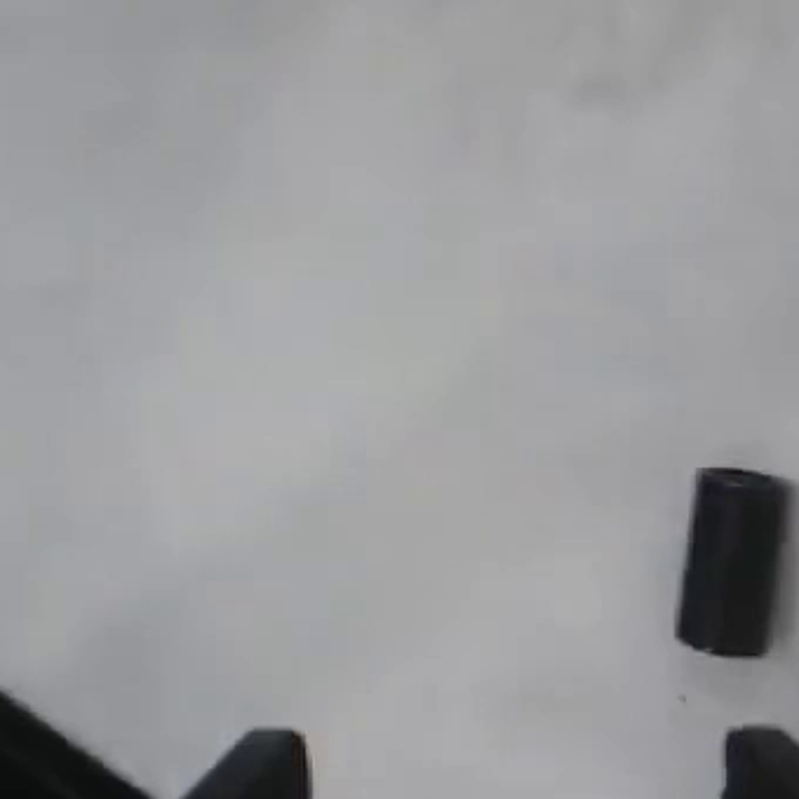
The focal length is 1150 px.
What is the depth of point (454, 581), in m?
0.25
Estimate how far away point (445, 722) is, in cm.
25.4
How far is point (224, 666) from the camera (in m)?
0.27
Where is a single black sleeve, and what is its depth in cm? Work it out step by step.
Pixel: (729, 560)
Endpoints: (723, 657), (748, 470)
Span in pixels = √((748 − 723)² + (657 − 470)²) = 189 px
Physical span ≈ 3.7 cm
Distance from the camera = focal length × physical span ÷ span in pixels = 1150 × 3.7 ÷ 189 = 22.5 cm
